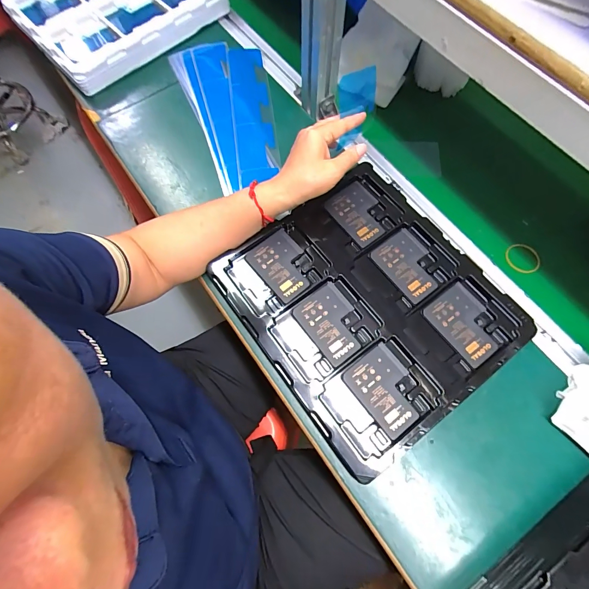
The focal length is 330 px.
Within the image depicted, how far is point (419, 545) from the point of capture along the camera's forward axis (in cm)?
35.4

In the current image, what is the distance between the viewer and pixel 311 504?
0.448 m

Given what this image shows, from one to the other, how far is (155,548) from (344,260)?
346 millimetres

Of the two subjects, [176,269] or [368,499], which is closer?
[368,499]

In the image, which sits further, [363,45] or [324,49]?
[363,45]

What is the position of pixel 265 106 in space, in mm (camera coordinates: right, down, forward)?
(-48, -318, 559)

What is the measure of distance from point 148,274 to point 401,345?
328 mm

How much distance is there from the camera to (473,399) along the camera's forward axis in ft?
1.300

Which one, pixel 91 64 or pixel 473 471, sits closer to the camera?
pixel 473 471

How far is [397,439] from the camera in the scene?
0.366 m

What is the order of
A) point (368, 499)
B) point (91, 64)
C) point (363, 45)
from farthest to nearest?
point (91, 64), point (363, 45), point (368, 499)

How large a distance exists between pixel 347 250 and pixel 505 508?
1.136 feet

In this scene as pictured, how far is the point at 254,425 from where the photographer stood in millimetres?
601

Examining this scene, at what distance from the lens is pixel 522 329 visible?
0.396 metres

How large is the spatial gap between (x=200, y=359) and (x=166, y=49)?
21.98 inches

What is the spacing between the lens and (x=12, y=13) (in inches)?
23.47

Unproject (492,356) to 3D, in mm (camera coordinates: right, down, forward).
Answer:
(233, 74, 390)

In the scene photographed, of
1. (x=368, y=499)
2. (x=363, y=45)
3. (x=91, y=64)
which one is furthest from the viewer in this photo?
(x=91, y=64)

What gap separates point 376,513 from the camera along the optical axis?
1.188ft

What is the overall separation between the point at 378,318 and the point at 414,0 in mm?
343

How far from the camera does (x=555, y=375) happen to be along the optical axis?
405mm

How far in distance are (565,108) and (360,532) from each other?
0.513 meters

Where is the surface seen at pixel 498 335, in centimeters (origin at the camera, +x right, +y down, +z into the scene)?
(24.7, 4.9, 40.0)
